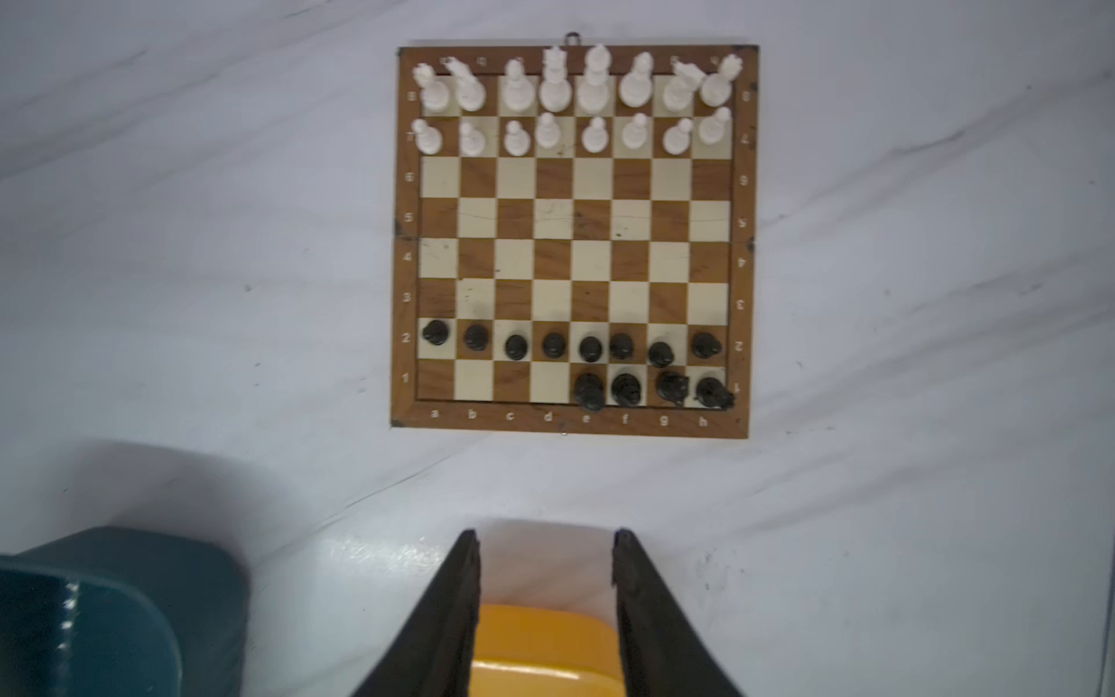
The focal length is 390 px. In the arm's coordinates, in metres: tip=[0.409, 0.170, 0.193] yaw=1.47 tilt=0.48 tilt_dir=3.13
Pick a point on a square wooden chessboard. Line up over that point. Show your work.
Square wooden chessboard: at (567, 420)
Spot straight below the gripper: (551, 414)
Gap right in the image ≈ 0.010 m
Gap up in the image ≈ -0.004 m
Image right, in the arm's axes = (cos(yaw), sin(yaw)) = (cos(1.47), sin(1.47)) = (0.101, 0.995)
Image up, in the arm's axes = (-sin(yaw), cos(yaw)) = (-0.995, 0.101)
Move = gap right × image right + gap up × image up = 0.010 × (0.101, 0.995) + (-0.004) × (-0.995, 0.101) = (0.005, 0.010) m
Goal = tip + move = (0.409, 0.170) + (0.005, 0.010) = (0.414, 0.180) m
Distance to move = √(0.005² + 0.010²) = 0.011 m
Lined up already (within 0.02 m)? 0.011 < 0.02, so yes
